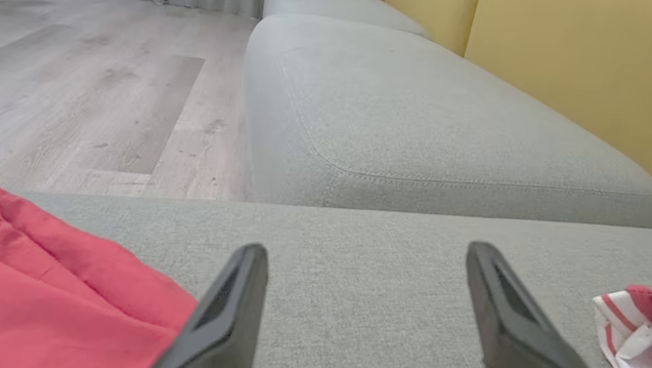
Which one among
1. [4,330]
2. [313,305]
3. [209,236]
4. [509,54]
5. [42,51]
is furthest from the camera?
[42,51]

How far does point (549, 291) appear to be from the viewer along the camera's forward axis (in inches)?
12.05

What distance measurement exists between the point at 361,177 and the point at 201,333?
0.50 m

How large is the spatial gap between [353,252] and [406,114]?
40.4 centimetres

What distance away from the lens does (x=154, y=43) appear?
7.783ft

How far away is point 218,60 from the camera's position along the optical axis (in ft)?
7.36

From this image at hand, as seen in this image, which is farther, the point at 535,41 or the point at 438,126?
the point at 535,41

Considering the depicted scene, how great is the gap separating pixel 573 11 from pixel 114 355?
1141mm

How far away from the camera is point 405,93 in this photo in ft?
2.57

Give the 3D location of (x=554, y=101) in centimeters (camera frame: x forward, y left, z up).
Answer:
(107.3, -50.0, 18.0)

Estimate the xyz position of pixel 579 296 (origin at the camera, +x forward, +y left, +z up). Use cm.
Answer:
(30.5, -16.3, -7.2)

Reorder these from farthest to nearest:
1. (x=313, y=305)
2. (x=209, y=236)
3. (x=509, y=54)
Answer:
(x=509, y=54) > (x=209, y=236) > (x=313, y=305)

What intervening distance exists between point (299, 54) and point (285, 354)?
822mm

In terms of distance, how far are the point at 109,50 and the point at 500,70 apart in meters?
1.59

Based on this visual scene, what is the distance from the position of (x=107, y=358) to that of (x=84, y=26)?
2.64 meters

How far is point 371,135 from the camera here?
627mm

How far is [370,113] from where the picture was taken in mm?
690

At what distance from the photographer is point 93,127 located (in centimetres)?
139.9

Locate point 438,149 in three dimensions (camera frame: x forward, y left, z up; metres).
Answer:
(0.624, -0.142, 0.043)

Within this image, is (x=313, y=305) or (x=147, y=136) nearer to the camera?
(x=313, y=305)

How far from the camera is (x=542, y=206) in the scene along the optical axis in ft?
2.01

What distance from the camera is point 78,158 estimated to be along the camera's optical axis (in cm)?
122.9

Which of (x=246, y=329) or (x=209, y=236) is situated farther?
(x=209, y=236)
